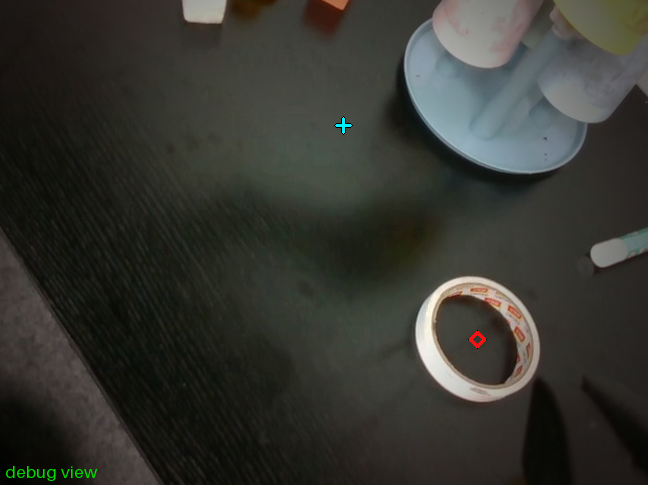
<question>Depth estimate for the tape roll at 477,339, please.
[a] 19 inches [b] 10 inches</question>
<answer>a</answer>
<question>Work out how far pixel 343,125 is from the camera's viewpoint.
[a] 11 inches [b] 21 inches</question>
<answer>b</answer>
